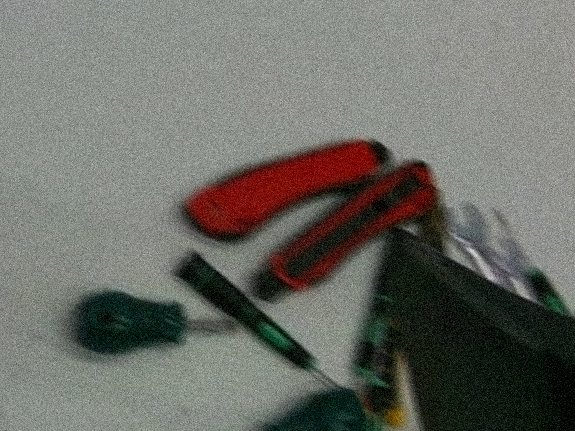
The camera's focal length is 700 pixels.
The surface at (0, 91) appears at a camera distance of 396 mm.
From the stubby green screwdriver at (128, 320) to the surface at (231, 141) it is 145 mm.
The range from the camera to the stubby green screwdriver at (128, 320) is 357 mm.
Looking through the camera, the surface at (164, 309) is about 372 mm away.
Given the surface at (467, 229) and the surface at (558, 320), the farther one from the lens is the surface at (467, 229).
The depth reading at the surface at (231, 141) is 448 mm.
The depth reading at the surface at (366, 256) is 462 mm.
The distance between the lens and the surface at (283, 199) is 428 mm.
